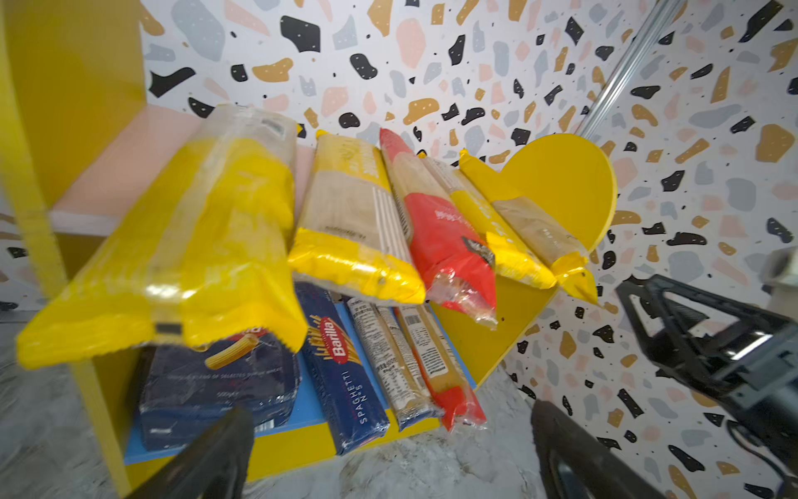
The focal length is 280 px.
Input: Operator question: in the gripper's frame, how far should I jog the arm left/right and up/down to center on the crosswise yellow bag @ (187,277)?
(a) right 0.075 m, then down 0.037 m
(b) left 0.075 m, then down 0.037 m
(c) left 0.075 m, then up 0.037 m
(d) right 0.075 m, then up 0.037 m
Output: (c) left 0.075 m, then up 0.037 m
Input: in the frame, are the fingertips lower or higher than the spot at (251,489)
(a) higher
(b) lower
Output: (a) higher
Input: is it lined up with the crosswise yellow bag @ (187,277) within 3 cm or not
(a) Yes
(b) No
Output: (b) No
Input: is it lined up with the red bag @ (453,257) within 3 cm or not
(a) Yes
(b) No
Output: (b) No
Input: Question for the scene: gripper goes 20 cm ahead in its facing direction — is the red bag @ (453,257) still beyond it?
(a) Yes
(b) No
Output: (b) No
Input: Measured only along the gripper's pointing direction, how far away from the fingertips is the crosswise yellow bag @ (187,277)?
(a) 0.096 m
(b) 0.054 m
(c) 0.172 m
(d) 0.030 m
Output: (d) 0.030 m
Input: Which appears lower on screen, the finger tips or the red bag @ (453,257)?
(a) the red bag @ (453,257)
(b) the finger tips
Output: (b) the finger tips
